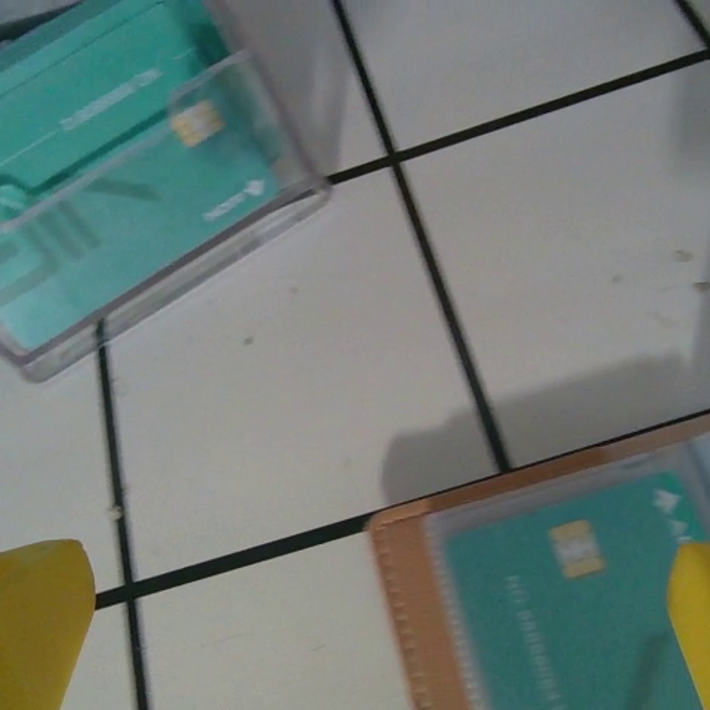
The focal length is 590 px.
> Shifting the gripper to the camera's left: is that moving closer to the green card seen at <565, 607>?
No
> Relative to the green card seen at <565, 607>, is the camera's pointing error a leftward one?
Yes
